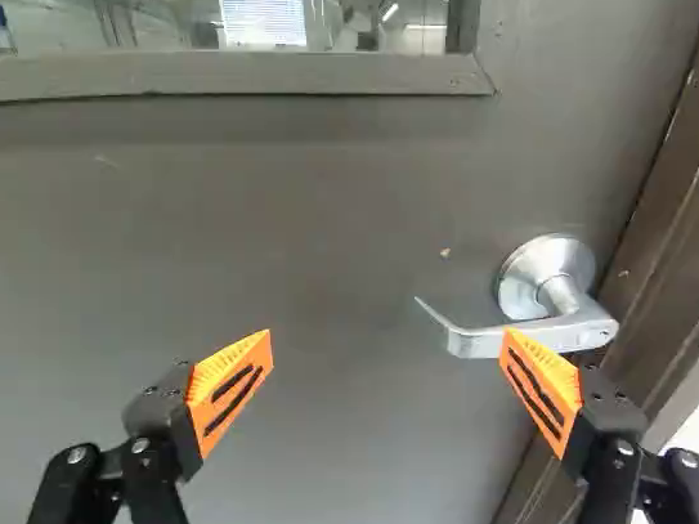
| point <577, 492> observed depth (mm) | 307 |
| spatial distance the dark door located at <278, 225> to point <577, 492> (mm) | 418 |
| closer one (the dark door located at <278, 225>, point <183, 520>) | point <183, 520> |
| camera proximity point <366, 22> vs point <573, 262> | point <366, 22> |
| depth to point <592, 307> (mm) | 203 |
| point <241, 259> or point <166, 170> nearer camera | point <166, 170> |
| point <366, 22> ↔ point <183, 520> distance (mm) | 232 |
